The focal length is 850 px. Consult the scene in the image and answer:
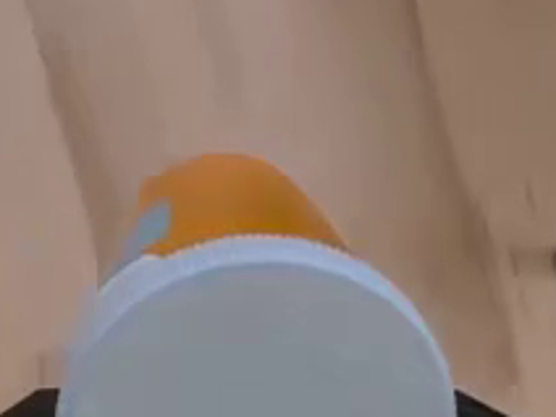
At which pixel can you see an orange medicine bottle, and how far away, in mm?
(245, 415), 92 mm

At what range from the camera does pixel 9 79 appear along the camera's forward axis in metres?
0.330

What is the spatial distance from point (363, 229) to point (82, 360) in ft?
0.784

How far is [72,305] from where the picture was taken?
1.077 feet

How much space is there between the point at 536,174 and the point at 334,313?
245 millimetres

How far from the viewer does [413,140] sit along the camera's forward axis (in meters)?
0.322

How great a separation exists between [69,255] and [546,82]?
18.7 centimetres

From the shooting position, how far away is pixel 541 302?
319mm

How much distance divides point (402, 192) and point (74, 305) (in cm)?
13.2

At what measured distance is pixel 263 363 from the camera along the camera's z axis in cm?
9.1

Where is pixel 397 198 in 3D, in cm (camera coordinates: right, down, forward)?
(4.2, -0.3, 32.2)

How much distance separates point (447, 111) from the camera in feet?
1.054

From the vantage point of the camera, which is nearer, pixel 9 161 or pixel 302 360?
pixel 302 360

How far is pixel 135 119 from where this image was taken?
32.8cm

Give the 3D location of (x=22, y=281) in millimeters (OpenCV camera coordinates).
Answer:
(-102, 29, 330)

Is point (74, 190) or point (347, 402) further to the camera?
point (74, 190)

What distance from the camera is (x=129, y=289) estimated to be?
0.091 meters
